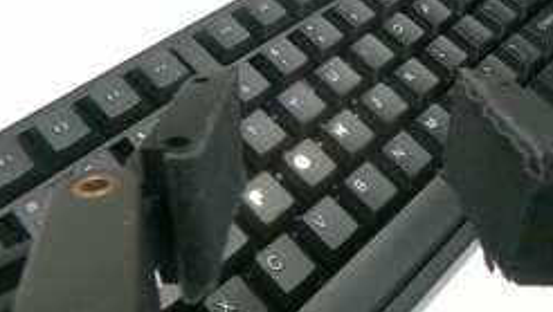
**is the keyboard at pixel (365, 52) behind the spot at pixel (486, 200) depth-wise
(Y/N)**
Y

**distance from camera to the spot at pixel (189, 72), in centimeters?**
About 18.0 cm

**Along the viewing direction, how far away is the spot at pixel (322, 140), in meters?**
About 0.166 m

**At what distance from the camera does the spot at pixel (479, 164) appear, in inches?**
About 3.8 in

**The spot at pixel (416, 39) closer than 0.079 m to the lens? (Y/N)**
N

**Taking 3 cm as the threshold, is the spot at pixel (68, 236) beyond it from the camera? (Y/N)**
Y

